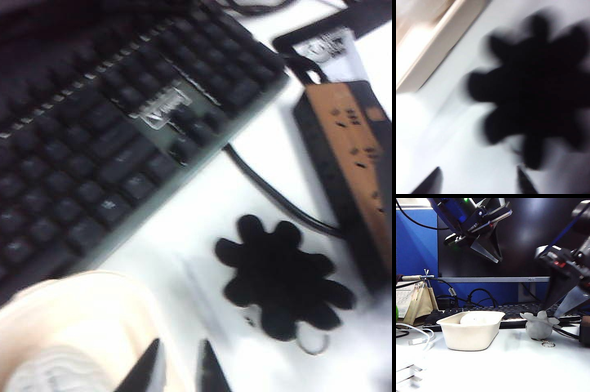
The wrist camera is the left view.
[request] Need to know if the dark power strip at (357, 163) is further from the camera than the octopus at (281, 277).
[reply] Yes
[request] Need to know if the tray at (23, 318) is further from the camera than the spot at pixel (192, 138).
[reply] No
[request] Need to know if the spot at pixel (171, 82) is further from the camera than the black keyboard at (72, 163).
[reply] Yes
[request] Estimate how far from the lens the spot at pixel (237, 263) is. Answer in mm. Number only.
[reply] 240
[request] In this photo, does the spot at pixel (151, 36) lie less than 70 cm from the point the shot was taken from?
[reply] Yes
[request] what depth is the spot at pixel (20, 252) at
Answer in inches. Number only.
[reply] 9.5
